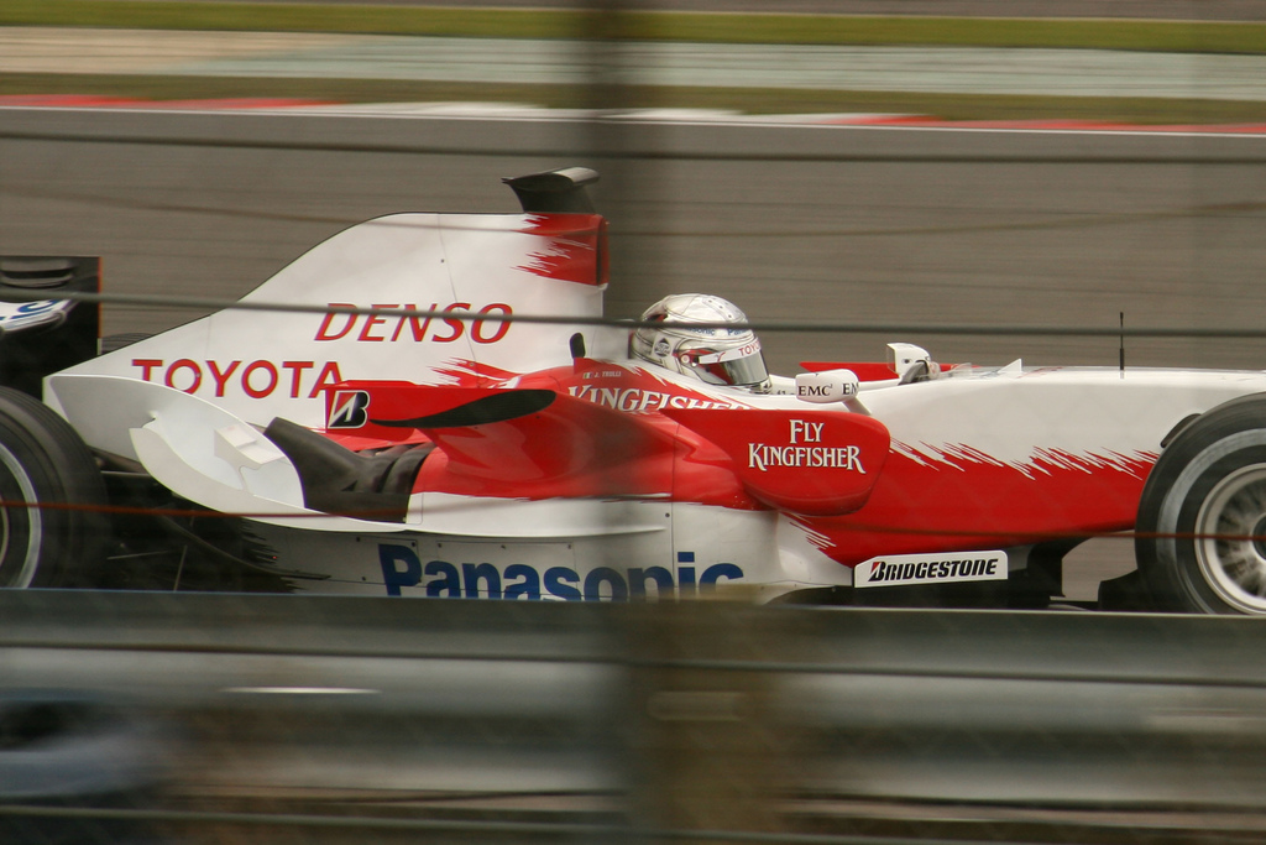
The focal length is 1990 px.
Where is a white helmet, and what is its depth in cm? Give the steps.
Location: (702, 342)
Edge pixels: (642, 318), (769, 375)
Span in the image = sqrt((769 - 642)^2 + (375 - 318)^2) = 139 px
True span ≈ 32.0 cm
Depth = focal length * true span / span in the image = 1990 * 32.0 / 139 = 458.1 cm
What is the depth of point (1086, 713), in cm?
304.3
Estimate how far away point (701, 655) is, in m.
2.932
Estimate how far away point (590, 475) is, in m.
2.921
